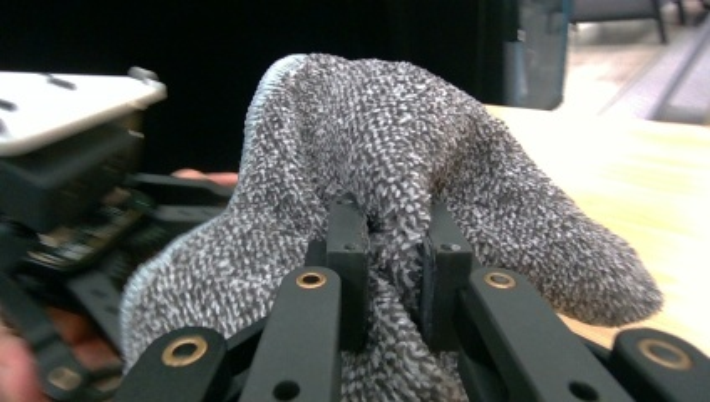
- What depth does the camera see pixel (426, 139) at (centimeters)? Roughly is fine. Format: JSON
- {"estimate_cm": 10}
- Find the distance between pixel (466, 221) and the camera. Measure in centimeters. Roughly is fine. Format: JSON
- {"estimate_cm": 11}
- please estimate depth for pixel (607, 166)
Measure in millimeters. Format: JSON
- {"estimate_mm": 352}
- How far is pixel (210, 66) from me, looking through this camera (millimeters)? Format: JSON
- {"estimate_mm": 1006}
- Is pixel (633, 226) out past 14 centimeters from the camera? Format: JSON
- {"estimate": true}
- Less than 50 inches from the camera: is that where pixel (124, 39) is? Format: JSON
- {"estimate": true}
